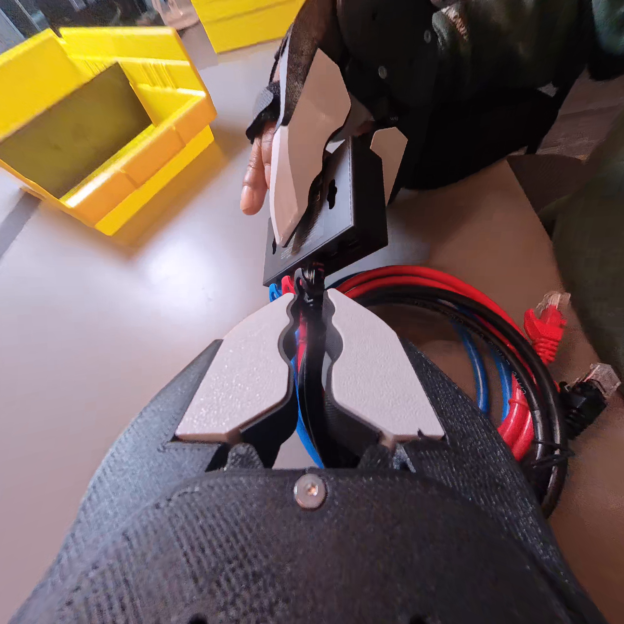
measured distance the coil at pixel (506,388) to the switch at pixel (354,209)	0.12 metres
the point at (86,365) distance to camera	0.22 metres
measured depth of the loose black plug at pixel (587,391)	0.12 metres
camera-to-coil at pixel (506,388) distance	0.14 metres
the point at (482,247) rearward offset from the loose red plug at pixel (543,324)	0.06 metres
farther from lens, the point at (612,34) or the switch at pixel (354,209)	the point at (612,34)
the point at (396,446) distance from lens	0.06 metres
